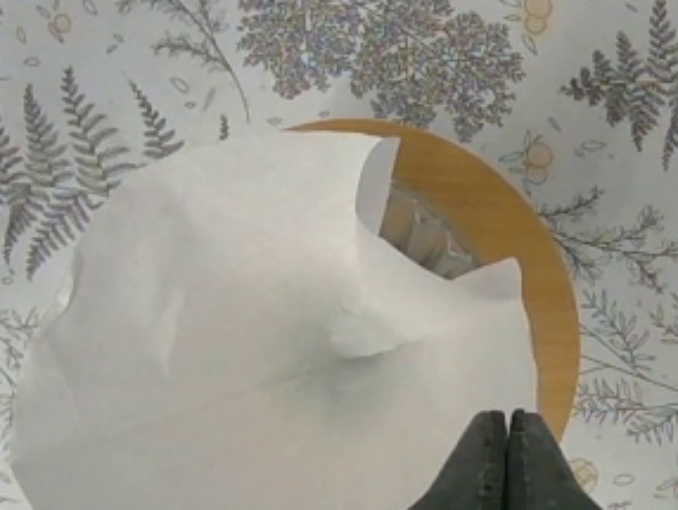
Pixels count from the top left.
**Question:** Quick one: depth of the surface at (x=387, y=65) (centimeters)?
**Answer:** 39.0 centimetres

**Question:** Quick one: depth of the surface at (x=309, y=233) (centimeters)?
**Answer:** 16.9 centimetres

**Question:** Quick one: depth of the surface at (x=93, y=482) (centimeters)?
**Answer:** 19.1 centimetres

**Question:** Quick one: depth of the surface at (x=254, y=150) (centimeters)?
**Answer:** 17.3 centimetres

